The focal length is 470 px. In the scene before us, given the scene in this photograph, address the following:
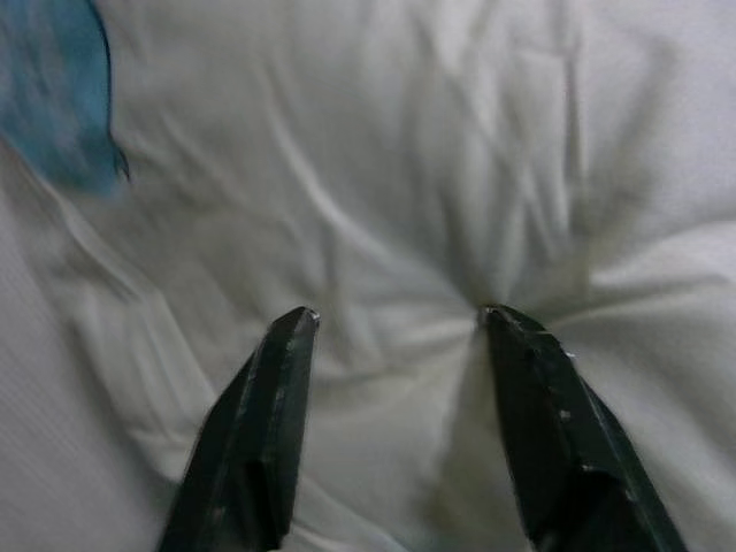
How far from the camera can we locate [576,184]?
9.5cm

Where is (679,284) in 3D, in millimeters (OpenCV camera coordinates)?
(58, 2, 89)

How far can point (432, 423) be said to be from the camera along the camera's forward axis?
0.118 meters

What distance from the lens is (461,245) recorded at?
107 millimetres

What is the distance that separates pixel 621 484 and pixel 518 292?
0.160ft

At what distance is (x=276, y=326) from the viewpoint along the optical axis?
0.099m

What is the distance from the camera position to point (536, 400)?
0.081m

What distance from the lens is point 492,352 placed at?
10.3 centimetres

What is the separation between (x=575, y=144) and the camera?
0.303ft

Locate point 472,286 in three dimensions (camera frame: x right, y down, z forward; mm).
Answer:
(24, 3, 113)

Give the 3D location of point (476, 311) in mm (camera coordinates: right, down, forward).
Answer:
(26, 9, 116)

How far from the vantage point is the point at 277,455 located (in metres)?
0.073

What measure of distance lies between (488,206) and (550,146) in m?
0.017

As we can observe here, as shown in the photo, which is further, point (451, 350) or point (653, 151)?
point (451, 350)

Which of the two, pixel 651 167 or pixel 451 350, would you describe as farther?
pixel 451 350

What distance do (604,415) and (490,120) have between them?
60 mm

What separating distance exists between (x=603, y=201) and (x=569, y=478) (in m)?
0.054

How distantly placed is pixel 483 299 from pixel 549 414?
40mm

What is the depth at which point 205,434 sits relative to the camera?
0.074m

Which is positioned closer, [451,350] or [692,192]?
[692,192]
